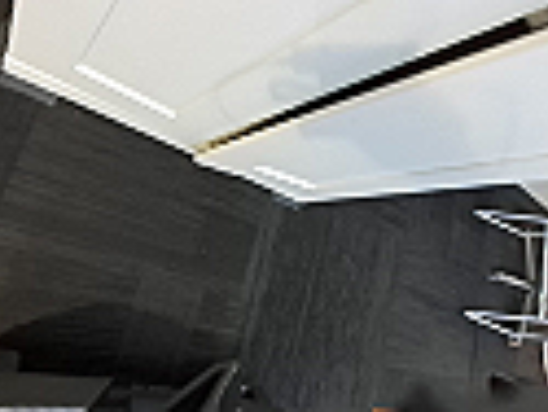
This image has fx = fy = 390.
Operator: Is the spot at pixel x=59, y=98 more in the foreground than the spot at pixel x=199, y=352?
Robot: yes
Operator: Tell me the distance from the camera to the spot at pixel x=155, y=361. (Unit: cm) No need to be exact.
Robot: 95
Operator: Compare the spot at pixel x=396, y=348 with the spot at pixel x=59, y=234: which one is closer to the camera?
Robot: spot at pixel x=59, y=234
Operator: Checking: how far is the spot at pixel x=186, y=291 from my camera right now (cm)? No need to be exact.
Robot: 100
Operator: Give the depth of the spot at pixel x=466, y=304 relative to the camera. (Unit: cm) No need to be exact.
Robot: 180
